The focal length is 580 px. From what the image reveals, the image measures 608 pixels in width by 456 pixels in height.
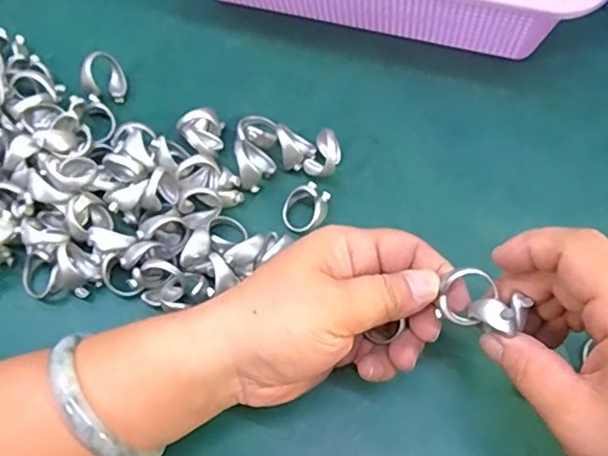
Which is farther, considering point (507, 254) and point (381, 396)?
point (381, 396)

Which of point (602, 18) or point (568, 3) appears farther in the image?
point (602, 18)

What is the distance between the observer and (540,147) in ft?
1.143

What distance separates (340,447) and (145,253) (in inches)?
5.68

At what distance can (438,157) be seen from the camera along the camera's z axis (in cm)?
35.0

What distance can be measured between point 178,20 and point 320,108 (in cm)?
11.6

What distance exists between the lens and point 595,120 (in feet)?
1.160

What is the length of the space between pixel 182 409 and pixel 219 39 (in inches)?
9.97

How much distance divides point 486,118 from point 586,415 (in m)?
0.213

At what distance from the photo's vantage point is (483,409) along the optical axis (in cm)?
28.0

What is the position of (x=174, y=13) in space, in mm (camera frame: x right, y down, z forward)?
(-84, -138, 409)

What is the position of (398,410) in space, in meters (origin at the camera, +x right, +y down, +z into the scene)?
(0.049, 0.095, 0.286)

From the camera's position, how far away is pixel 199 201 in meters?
0.342

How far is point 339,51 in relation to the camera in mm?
392

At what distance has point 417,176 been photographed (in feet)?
1.130

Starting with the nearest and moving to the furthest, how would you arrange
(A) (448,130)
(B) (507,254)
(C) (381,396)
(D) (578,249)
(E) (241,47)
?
(D) (578,249)
(B) (507,254)
(C) (381,396)
(A) (448,130)
(E) (241,47)

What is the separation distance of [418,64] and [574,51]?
10.1cm

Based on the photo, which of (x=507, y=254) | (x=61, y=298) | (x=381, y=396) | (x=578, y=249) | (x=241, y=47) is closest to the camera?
(x=578, y=249)

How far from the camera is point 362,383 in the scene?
0.960ft

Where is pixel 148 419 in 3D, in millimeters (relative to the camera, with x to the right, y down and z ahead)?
(-66, 82, 241)

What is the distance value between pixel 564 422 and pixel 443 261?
89 millimetres

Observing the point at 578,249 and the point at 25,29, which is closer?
the point at 578,249

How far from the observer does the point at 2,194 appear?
337mm
